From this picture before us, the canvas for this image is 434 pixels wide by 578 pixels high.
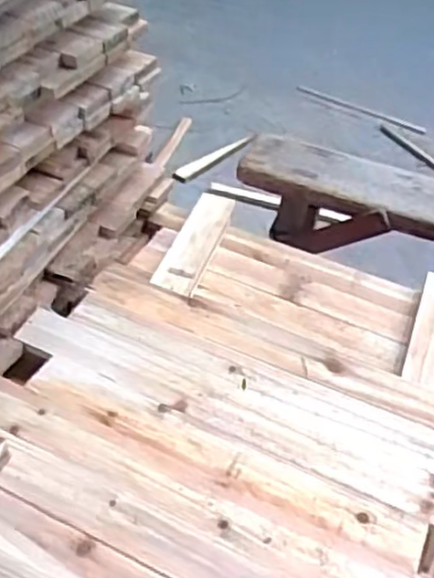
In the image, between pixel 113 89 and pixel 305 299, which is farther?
pixel 305 299

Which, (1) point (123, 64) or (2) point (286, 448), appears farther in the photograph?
(1) point (123, 64)

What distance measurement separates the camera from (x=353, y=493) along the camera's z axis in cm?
65.8

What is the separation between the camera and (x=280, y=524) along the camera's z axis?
635mm

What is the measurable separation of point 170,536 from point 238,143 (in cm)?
155.3

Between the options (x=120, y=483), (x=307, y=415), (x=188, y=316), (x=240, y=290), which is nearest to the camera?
(x=120, y=483)

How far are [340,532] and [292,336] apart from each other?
0.25 m

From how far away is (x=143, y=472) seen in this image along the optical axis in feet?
2.18

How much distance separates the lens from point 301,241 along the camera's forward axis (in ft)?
4.11

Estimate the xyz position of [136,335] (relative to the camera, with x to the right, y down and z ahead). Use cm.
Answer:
(-9.4, 5.4, 78.5)

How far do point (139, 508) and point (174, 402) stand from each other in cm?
12.4

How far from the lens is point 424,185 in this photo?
1.21 meters

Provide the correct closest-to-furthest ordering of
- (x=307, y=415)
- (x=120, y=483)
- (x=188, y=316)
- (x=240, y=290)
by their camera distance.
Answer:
(x=120, y=483) → (x=307, y=415) → (x=188, y=316) → (x=240, y=290)

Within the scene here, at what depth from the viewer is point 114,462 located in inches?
26.33

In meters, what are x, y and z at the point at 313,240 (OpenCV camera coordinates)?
(0.178, -0.090, 1.241)

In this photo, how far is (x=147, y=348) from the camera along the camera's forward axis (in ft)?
2.53

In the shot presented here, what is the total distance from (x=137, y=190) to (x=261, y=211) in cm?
93.5

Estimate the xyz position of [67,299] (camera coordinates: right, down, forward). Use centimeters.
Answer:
(-19.4, 1.3, 86.4)

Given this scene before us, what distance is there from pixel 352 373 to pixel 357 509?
162 mm

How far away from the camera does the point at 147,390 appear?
0.73 metres

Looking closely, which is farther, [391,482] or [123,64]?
[123,64]

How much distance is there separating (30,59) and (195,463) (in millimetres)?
466

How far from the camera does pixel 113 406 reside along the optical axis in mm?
715
